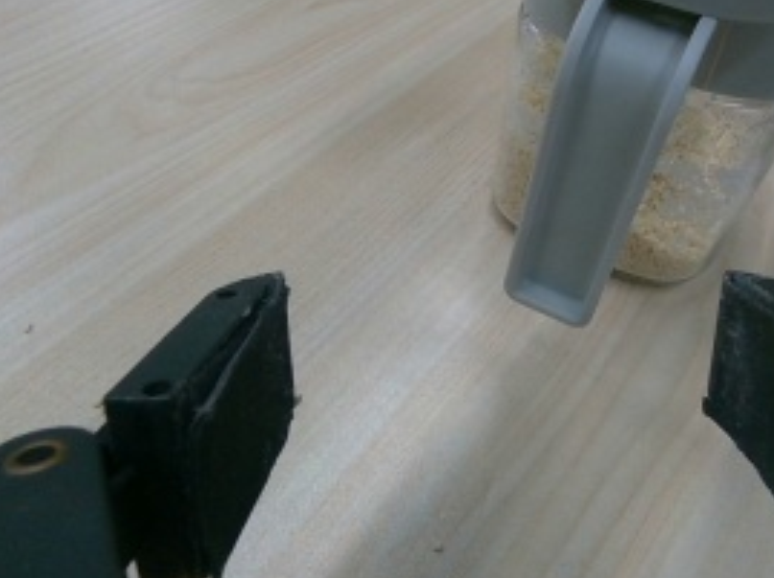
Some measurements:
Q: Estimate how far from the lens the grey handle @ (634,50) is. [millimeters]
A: Maybe 110 mm.
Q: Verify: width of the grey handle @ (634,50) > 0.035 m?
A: no
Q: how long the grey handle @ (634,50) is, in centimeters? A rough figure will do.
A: I make the grey handle @ (634,50) about 7 cm.
